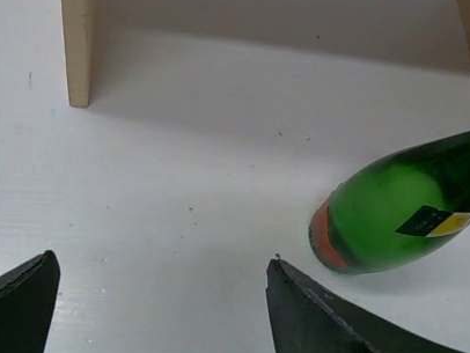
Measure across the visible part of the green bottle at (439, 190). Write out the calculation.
Actual span ≈ 5.2 cm
Edge pixels: (421, 145), (457, 233)
Apparent span = √((457 - 421)² + (233 - 145)²) = 95 px
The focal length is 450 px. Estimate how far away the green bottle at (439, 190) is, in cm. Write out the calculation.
Depth = focal length · actual span / apparent span = 450 · 5.2 / 95 = 24.6 cm
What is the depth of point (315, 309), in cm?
9.9
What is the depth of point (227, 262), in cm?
33.2
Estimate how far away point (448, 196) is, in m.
0.23
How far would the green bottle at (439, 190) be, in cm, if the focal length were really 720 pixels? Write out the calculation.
Depth = focal length · actual span / apparent span = 720 · 5.2 / 95 = 39.4 cm
